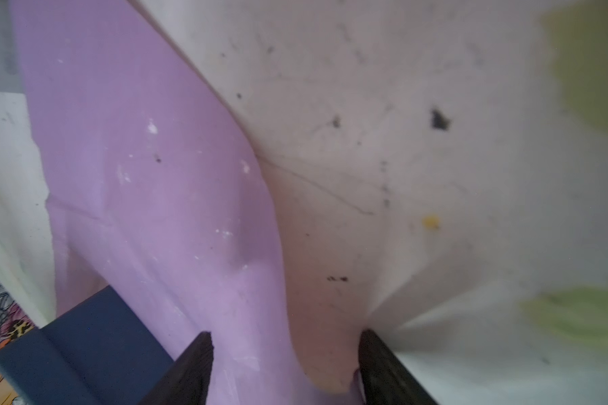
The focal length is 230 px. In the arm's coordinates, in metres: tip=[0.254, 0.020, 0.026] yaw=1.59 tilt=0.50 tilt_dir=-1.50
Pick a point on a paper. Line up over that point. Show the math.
Paper: pixel (164, 196)
Where the gripper would land: (301, 312)
Offset right in the image: about -0.079 m
Offset up in the image: about 0.042 m
Image right, in the arm's axes = (cos(yaw), sin(yaw)) = (cos(1.59), sin(1.59)) = (-0.019, 1.000)
Image up, in the arm's axes = (-sin(yaw), cos(yaw)) = (-1.000, -0.019)
Move = offset right * image right + offset up * image up = -0.079 * (-0.019, 1.000) + 0.042 * (-1.000, -0.019) = (-0.040, -0.080) m
Target = tip + move = (0.254, 0.020) + (-0.040, -0.080) = (0.214, -0.060) m
Distance to move = sqrt((-0.040)^2 + (-0.080)^2) = 0.089 m
Lined up to begin with (within 0.02 m)? 0.089 >= 0.02, so no
